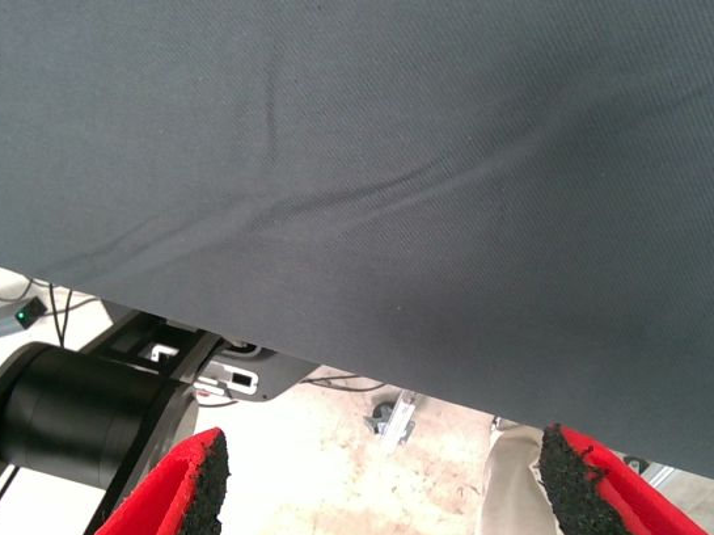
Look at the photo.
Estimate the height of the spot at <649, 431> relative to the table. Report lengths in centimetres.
0.0 centimetres
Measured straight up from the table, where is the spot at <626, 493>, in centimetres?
10.9 centimetres
